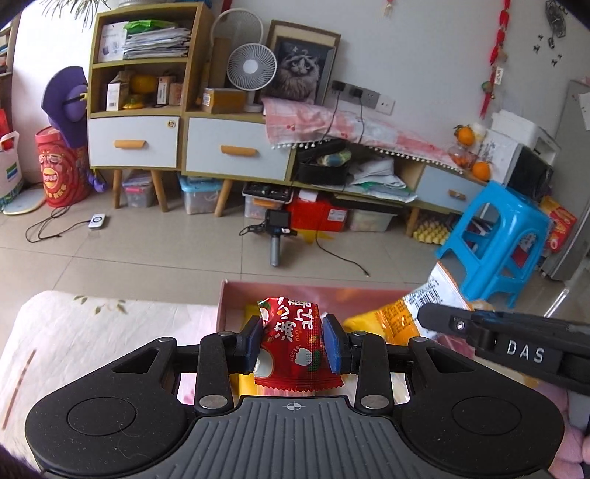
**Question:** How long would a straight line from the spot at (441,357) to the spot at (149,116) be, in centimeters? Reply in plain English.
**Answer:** Close to 99.0 cm.

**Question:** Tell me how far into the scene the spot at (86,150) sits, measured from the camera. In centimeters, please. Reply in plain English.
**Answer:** Somewhere near 87.5 cm.

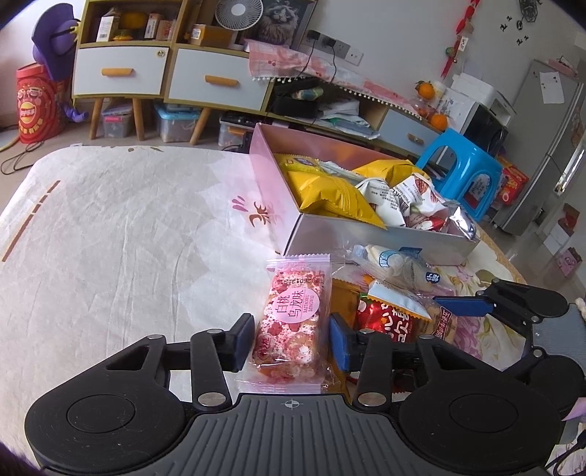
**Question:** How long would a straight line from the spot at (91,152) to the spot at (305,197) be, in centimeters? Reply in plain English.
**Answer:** Close to 25.8 cm.

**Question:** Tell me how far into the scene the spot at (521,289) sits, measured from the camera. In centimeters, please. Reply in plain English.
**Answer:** Somewhere near 18.2 cm.

